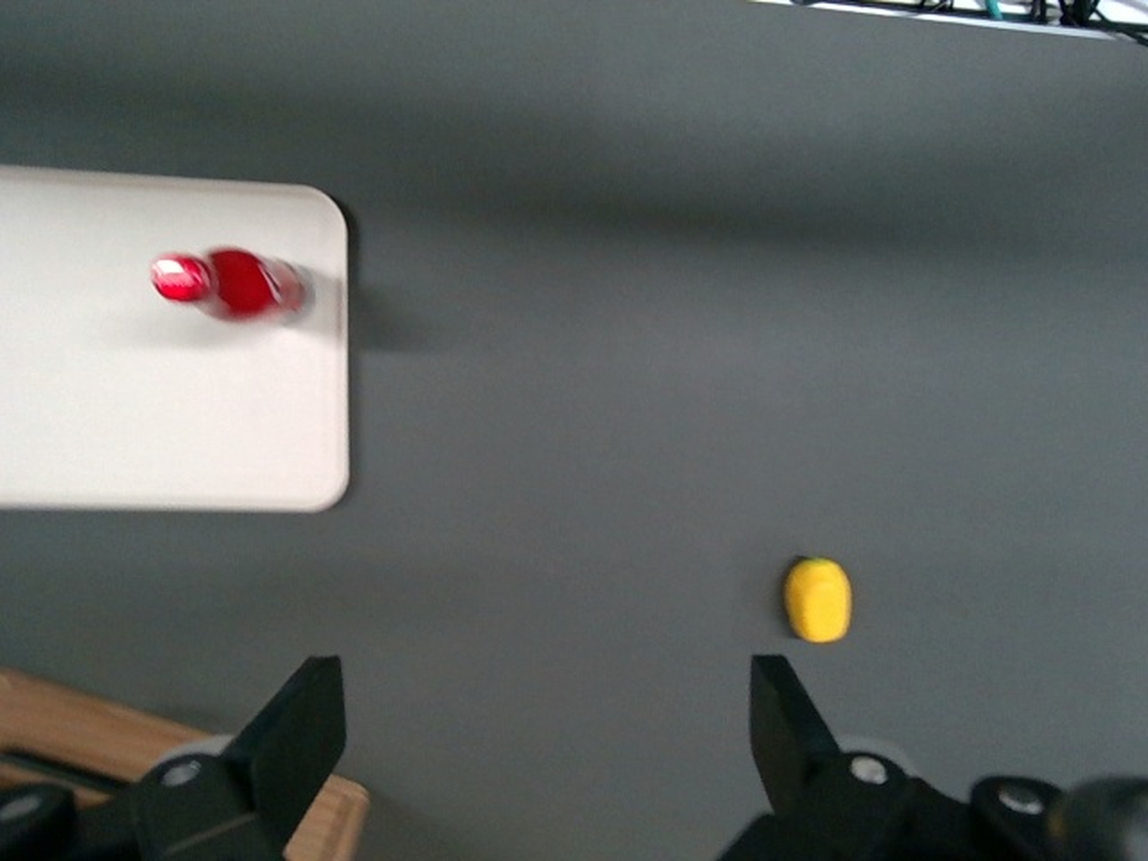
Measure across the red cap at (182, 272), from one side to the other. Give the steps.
Actual size ~ 2.5 cm
Edge pixels: (182, 255), (182, 300)
Size in pixels = 300 - 255 = 45 px
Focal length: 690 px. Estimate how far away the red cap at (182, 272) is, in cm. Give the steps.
Depth = focal length * actual size / size in pixels = 690 * 2.5 / 45 = 38.3 cm
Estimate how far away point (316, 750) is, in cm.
12.7
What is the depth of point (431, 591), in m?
0.62
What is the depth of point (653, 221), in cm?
59.4
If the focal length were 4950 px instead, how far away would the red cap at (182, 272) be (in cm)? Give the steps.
Depth = focal length * actual size / size in pixels = 4950 * 2.5 / 45 = 275.0 cm
